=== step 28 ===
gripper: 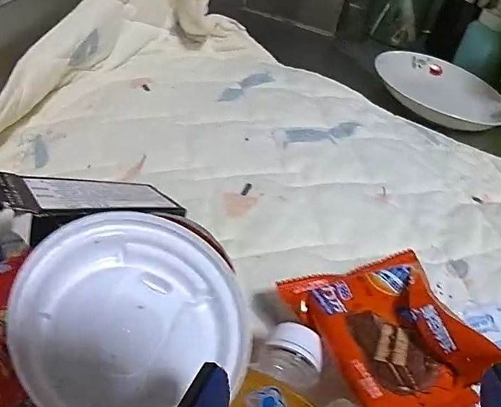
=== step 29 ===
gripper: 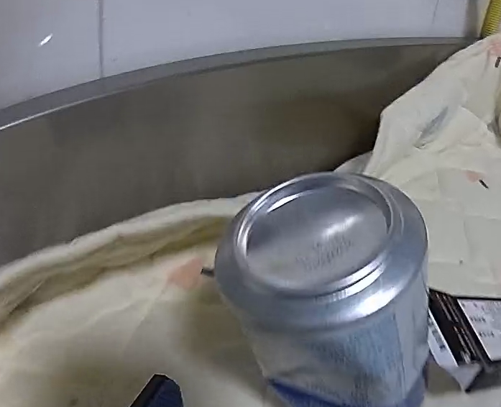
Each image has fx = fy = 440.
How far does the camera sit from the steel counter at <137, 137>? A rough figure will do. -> About 24 cm from the camera.
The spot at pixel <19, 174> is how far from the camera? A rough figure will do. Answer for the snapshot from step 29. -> Its depth is about 21 cm.
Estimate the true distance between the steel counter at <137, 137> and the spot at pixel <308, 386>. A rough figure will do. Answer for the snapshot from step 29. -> That's roughly 17 cm.
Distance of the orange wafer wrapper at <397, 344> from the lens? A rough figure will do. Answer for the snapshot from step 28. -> Approximately 19 cm.
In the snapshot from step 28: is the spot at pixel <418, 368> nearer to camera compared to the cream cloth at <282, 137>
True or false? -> True
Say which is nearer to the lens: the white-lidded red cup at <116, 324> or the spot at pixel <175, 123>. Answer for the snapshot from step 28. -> Pretty sure it's the white-lidded red cup at <116, 324>.
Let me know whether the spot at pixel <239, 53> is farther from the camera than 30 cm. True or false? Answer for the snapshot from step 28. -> True
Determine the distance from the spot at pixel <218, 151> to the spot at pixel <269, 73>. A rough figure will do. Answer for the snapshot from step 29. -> That's roughly 6 cm.
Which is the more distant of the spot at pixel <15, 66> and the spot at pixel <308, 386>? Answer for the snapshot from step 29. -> The spot at pixel <15, 66>.
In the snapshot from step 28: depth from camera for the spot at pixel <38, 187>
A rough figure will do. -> Maybe 23 cm.
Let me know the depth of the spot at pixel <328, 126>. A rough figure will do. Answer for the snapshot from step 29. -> That's 35 cm.
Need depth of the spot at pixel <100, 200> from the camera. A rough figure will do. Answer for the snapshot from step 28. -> Maybe 25 cm.
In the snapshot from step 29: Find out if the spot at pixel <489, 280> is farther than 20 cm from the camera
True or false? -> True
